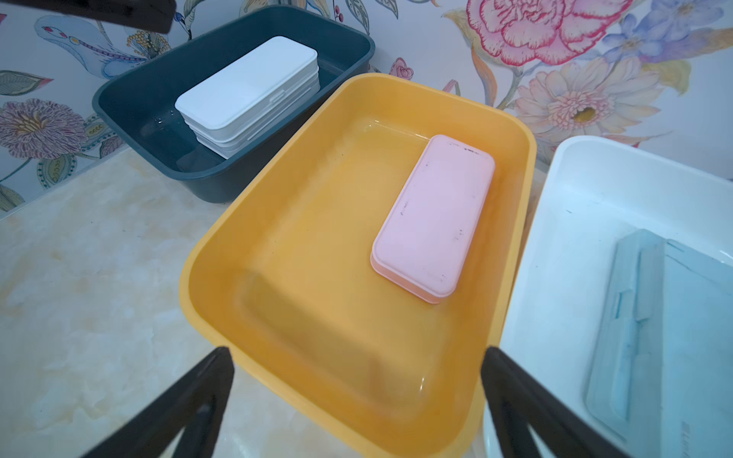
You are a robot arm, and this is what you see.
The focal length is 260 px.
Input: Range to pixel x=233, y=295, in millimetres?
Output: Approximately 261 mm.
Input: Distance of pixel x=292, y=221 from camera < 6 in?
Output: no
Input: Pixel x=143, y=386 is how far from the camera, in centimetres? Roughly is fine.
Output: I'd estimate 23 cm.
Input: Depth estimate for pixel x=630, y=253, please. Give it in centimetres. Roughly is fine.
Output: Its depth is about 27 cm.
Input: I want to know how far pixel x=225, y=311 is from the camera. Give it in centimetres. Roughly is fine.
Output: I'd say 24 cm.
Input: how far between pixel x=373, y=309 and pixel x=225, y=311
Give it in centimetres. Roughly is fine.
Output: That's roughly 14 cm.
